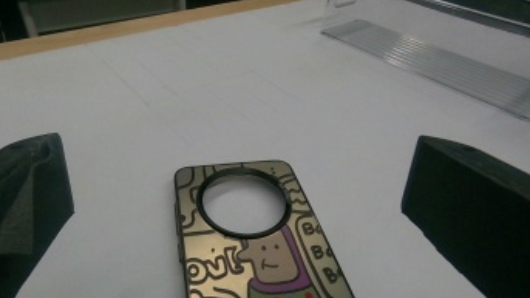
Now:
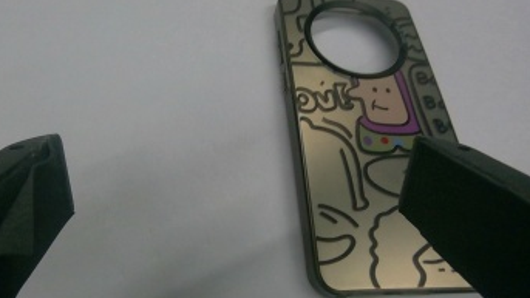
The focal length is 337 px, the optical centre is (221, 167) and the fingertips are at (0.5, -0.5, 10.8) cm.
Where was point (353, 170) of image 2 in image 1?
out of view
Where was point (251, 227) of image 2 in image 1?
out of view
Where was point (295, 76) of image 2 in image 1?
[187, 247]
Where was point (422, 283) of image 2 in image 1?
out of view
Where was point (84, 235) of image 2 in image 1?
out of view
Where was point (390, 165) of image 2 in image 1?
out of view
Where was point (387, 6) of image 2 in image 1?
[271, 167]
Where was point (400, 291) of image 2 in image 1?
out of view
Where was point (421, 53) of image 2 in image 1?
[305, 204]
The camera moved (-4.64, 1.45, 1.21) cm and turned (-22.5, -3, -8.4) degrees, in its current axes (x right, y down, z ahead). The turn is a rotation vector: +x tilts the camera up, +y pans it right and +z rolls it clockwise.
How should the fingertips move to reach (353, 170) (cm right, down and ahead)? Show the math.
In image 1: out of view, so can't triangulate
Depth ≈ 14.8 cm
Right of the camera = (x - centre x) · depth / focal length = (353 - 221) · 14.8 / 337 = 5.8 cm
Down from the camera = (y - centre y) · depth / focal length = (170 - 167) · 14.8 / 337 = 0.1 cm
Offset = (right, down, depth) - fingertips = (5.8, 0.1, 14.8) - (0.5, -0.5, 10.8) = (5.3, 0.6, 4.0) cm
Would closing now pinch that exact spot? no
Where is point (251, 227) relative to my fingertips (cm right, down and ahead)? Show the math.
In image 1: out of view, so can't triangulate
Depth ≈ 14.3 cm
Right of the camera = (x - centre x) · depth / focal length = (251 - 221) · 14.3 / 337 = 1.3 cm
Down from the camera = (y - centre y) · depth / focal length = (227 - 167) · 14.3 / 337 = 2.5 cm
Offset = (right, down, depth) - fingertips = (1.3, 2.5, 14.3) - (0.5, -0.5, 10.8) = (0.8, 3.0, 3.5) cm
Would closing now pinch that exact spot? no
